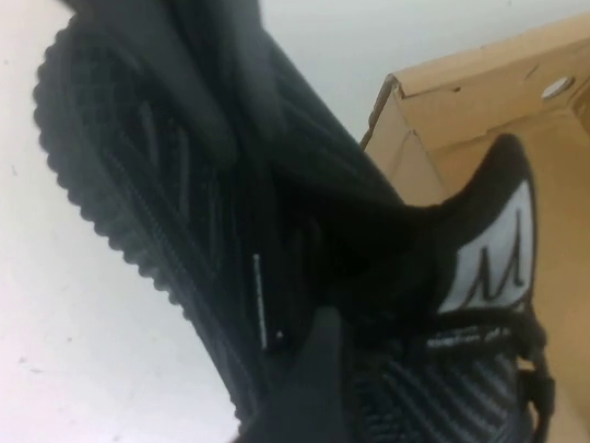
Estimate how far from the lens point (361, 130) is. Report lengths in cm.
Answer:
Roughly 52.1 centimetres.
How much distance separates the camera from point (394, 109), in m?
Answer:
Roughly 0.395 metres.
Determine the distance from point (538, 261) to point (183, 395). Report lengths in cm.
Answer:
Roughly 26.9 centimetres.
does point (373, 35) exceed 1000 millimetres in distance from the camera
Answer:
No.
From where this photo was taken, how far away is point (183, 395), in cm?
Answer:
Roughly 42.7 centimetres.
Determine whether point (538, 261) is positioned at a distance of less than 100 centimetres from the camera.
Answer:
Yes.
